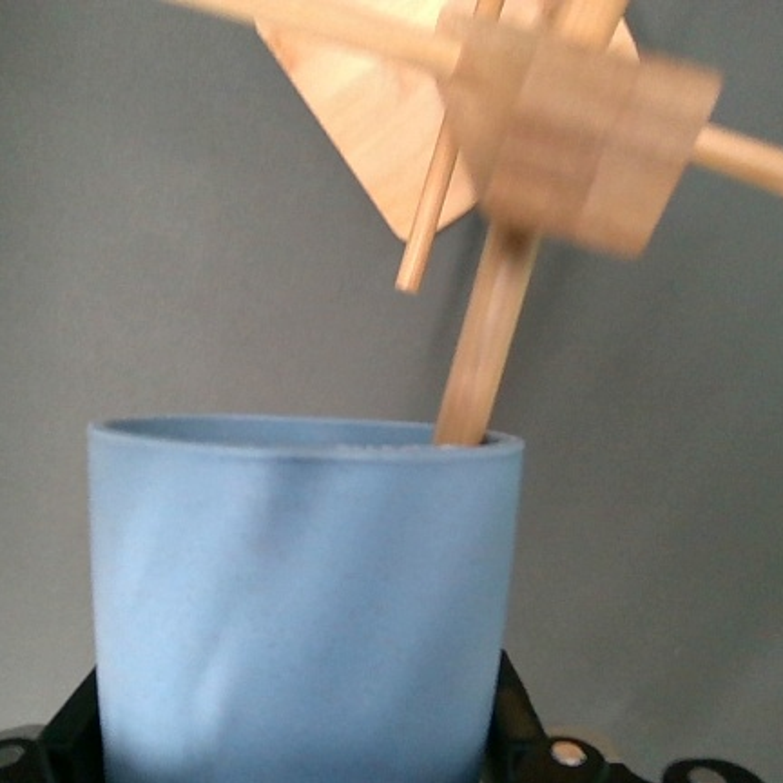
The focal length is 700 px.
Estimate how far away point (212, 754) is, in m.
0.110
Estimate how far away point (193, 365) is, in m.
0.506
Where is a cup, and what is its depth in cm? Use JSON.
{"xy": [303, 575], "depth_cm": 10.2}
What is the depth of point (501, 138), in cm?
10.4
